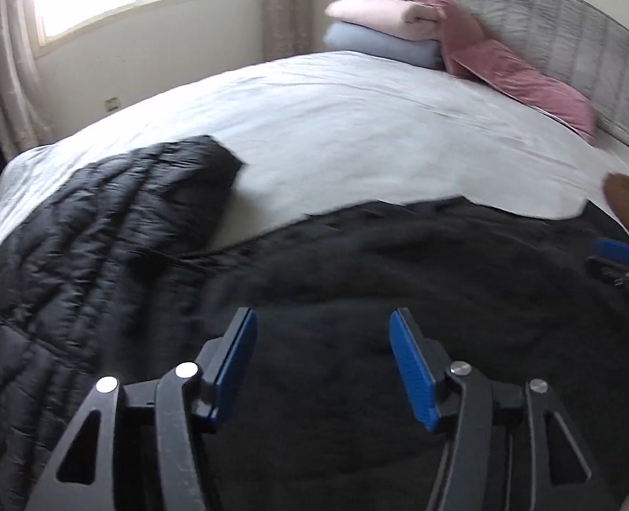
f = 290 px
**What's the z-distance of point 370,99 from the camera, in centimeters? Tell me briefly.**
58.1 cm, roughly.

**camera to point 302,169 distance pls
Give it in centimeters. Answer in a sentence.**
I'd say 38.0 cm.

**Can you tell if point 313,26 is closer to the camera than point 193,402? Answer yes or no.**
no

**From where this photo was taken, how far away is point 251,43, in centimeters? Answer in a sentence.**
That's 158.7 cm.

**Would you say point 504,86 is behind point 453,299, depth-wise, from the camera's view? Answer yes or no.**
yes

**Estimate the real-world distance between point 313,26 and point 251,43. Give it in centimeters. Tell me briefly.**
Best guess: 46.4 cm.

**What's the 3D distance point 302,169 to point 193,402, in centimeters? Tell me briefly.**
Around 35.2 cm.

